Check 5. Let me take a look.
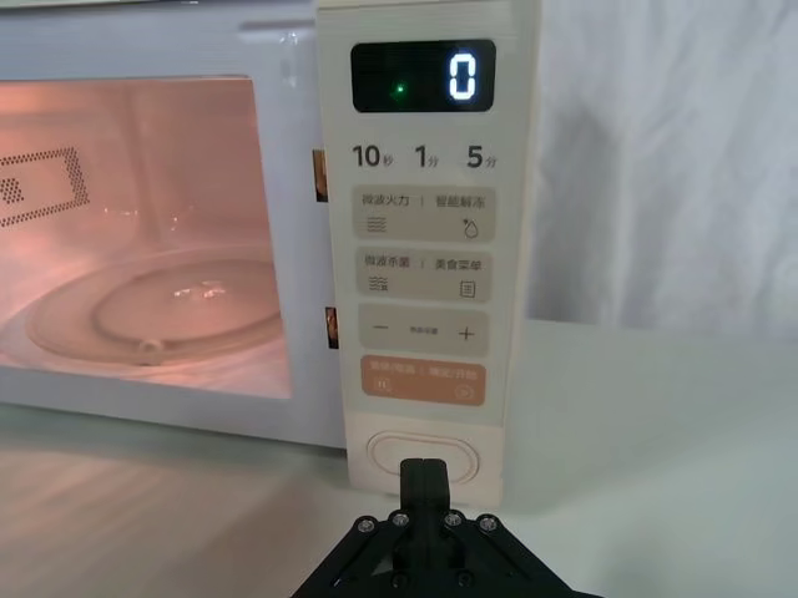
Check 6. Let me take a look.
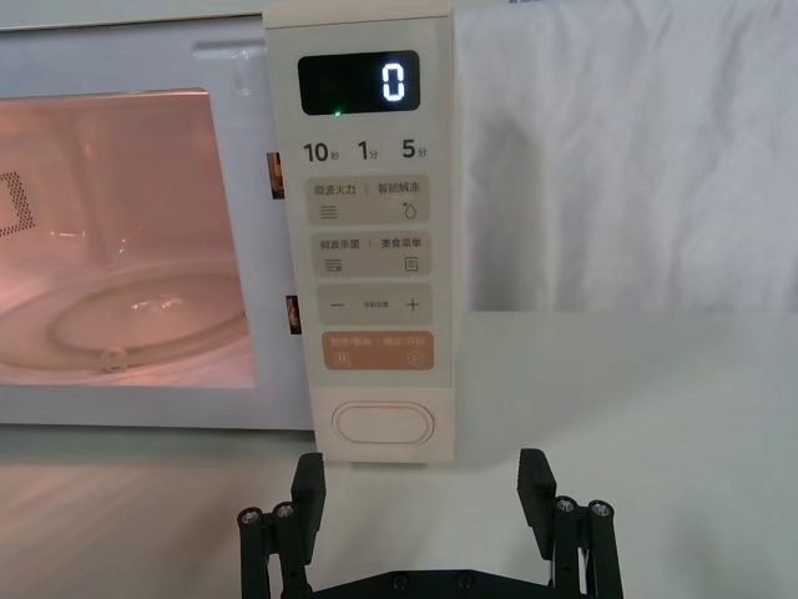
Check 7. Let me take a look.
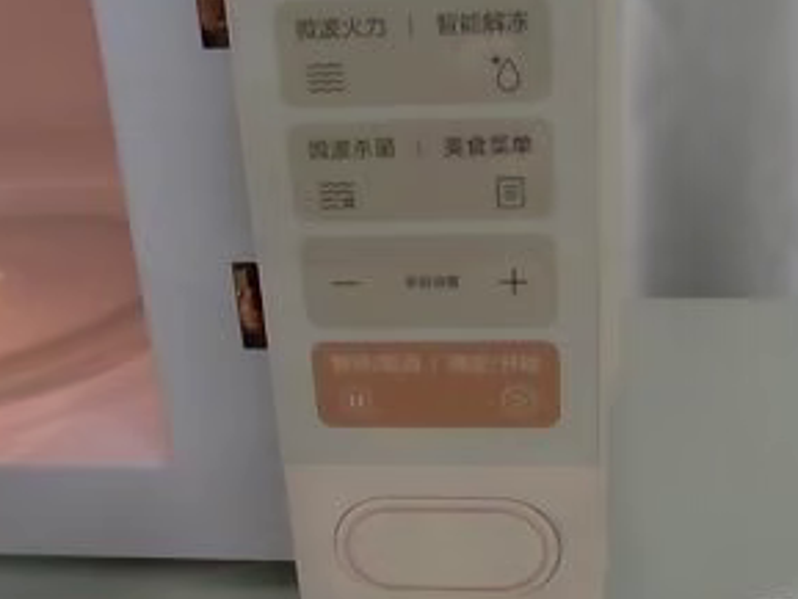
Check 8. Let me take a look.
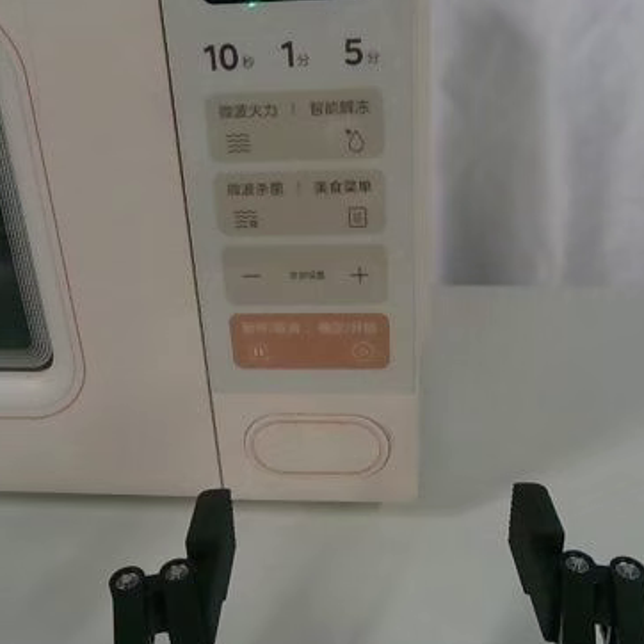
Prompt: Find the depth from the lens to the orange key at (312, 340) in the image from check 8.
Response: roughly 25.9 cm

